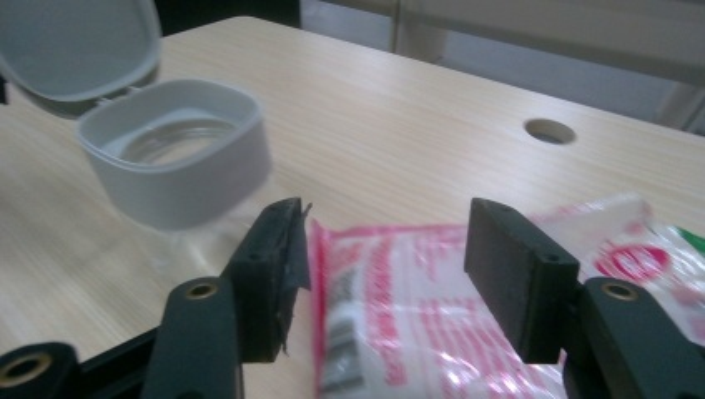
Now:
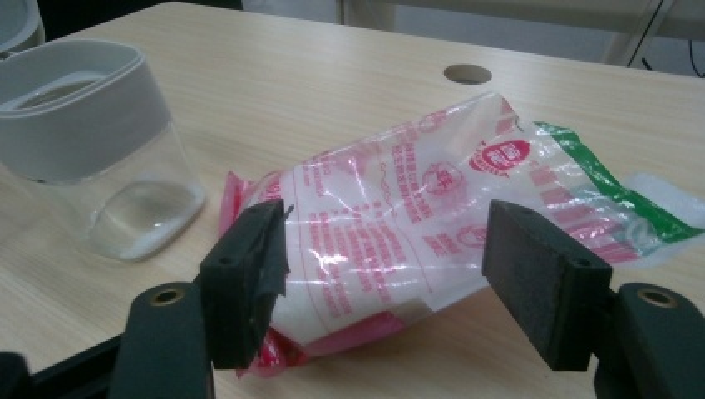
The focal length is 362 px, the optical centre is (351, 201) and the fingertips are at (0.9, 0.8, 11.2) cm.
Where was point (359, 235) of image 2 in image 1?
[479, 337]
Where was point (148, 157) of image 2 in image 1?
[246, 206]
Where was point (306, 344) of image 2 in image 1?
out of view
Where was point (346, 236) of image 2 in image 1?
[465, 336]
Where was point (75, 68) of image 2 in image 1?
[185, 105]
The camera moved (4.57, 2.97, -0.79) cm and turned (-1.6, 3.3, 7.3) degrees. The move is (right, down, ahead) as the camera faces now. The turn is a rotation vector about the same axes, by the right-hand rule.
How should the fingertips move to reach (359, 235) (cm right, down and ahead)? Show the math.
Match in image 1: (479, 337)
Lens distortion: small
With the camera's turn undone = (479, 337) rotated by (1.6, -3.3, -7.3) degrees = (470, 308)
Shift in x = 470 - 359 = 111 px
Pixels from centre = 470 - 351 = 119 px
Depth = (focal length * move right - pixels from centre * move ahead) / shift = (362 * 4.57 - 119 * (-0.79)) / 111 = (1654.34 - (-94.01)) / 111 = 1748.35 / 111 = 15.8 cm
Right of the camera = (x - centre x) * depth / focal length = (359 - 351) * 15.8 / 362 = 0.3 cm
Down from the camera = (y - centre y) * depth / focal length = (235 - 201) * 15.8 / 362 = 1.5 cm
From the fingertips = (right, down, depth) - fingertips = (0.3, 1.5, 15.8) - (0.9, 0.8, 11.2) = (-0.6, 0.7, 4.6) cm
Between the fingers? no
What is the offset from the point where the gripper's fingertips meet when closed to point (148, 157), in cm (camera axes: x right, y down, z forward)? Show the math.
Match in image 1: (246, 206)
Lens distortion: small
With the camera's turn undone = (246, 206) rotated by (1.6, -3.3, -7.3) degrees = (224, 211)
Shift in x = 224 - 148 = 76 px
Pixels from centre = 224 - 351 = -127 px
Depth = (focal length * move right - pixels from centre * move ahead) / shift = (362 * 4.57 - (-127) * (-0.79)) / 76 = (1654.34 - 100.33) / 76 = 1554.01 / 76 = 20.4 cm
Right of the camera = (x - centre x) * depth / focal length = (148 - 351) * 20.4 / 362 = -11.4 cm
Down from the camera = (y - centre y) * depth / focal length = (157 - 201) * 20.4 / 362 = -2.5 cm
From the fingertips = (right, down, depth) - fingertips = (-11.4, -2.5, 20.4) - (0.9, 0.8, 11.2) = (-12.3, -3.3, 9.2) cm
Between the fingers? no
